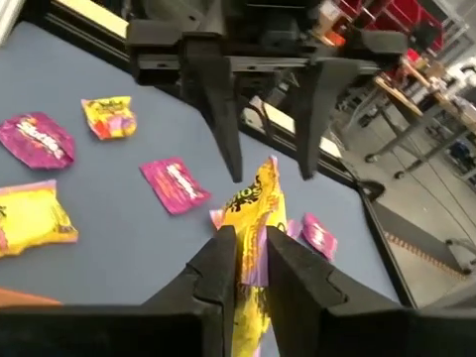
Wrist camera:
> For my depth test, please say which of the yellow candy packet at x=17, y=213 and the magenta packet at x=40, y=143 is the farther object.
The magenta packet is farther.
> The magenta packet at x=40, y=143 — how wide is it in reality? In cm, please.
About 8.2 cm.
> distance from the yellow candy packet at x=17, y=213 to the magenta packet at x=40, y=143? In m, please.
About 0.103 m apart.
